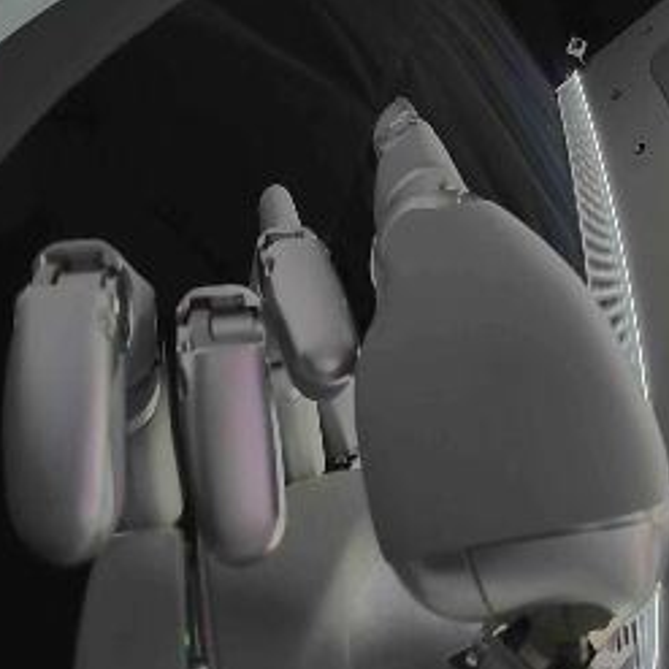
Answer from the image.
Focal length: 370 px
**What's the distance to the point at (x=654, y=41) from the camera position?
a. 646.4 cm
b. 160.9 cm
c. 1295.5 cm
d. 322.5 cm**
b

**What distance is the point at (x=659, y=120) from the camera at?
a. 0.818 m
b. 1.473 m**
b

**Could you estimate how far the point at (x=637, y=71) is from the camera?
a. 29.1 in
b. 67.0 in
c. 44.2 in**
b

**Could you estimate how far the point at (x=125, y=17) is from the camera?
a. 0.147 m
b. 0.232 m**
b

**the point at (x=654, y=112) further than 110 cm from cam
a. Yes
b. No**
a

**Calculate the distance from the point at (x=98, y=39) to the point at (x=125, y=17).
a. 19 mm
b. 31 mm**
b

